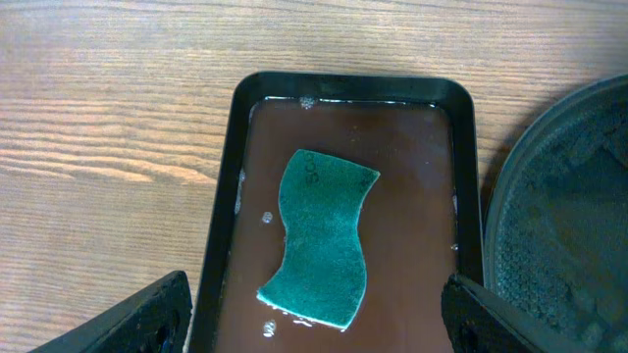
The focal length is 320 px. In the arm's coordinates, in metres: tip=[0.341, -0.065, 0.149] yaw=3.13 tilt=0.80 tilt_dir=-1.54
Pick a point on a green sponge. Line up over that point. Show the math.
Green sponge: pixel (315, 288)
Going straight down, the gripper lands at: (322, 289)
Gap right in the picture ≈ -0.005 m
Gap up in the picture ≈ 0.001 m
Picture right, in the arm's axes = (cos(yaw), sin(yaw)) = (cos(3.13), sin(3.13)) = (-1.000, 0.012)
Picture up, in the arm's axes = (-sin(yaw), cos(yaw)) = (-0.012, -1.000)
Move = gap right · picture right + gap up · picture up = -0.005 · (-1.000, 0.012) + 0.001 · (-0.012, -1.000) = (0.005, -0.001) m
New position = tip + move = (0.341, -0.065) + (0.005, -0.001) = (0.346, -0.066) m
Distance to move = √(0.005² + (-0.001)²) = 0.005 m
Already lined up (within 0.02 m)? 0.005 < 0.02, so yes
